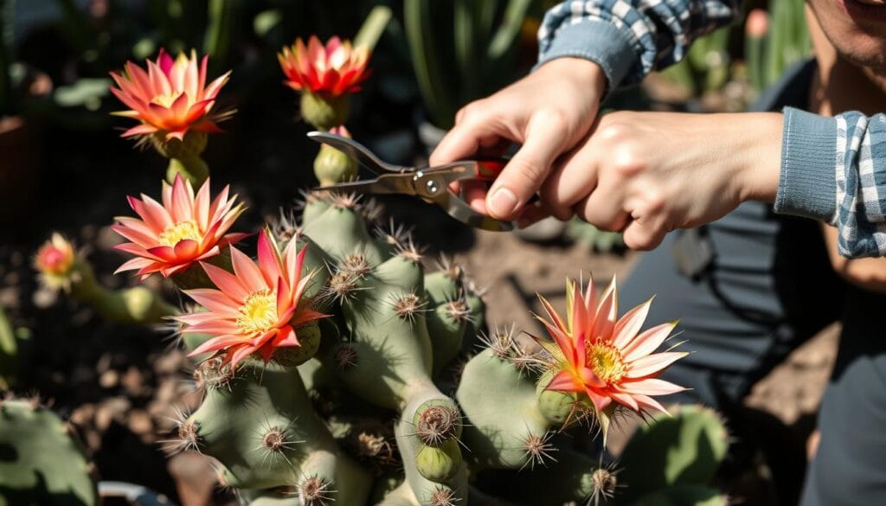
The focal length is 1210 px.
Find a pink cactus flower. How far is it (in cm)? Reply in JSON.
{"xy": [253, 303], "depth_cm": 62.6}
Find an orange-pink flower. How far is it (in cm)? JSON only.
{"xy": [607, 350], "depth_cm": 63.9}
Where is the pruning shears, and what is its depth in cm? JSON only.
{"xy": [419, 180], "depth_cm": 76.7}
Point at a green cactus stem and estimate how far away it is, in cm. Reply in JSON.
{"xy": [501, 414], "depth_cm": 67.1}
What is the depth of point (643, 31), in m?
0.855
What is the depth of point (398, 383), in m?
0.674
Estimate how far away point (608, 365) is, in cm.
63.3
